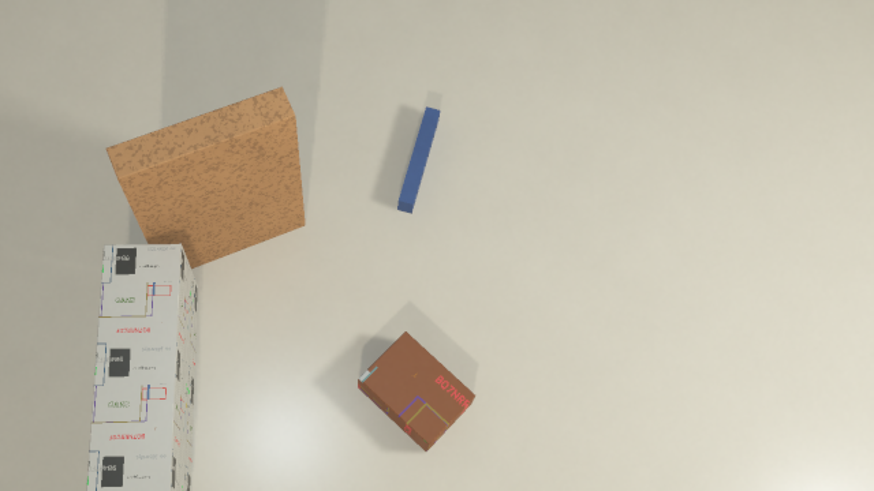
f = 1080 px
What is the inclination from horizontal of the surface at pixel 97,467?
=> 0 degrees.
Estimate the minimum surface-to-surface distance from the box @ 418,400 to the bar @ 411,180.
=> 119 millimetres.
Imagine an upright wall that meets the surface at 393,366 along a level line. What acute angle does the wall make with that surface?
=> 90 degrees.
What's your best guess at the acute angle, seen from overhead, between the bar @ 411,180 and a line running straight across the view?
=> 76 degrees.
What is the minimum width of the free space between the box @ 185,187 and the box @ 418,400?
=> 136 millimetres.
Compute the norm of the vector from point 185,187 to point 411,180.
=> 233 millimetres.
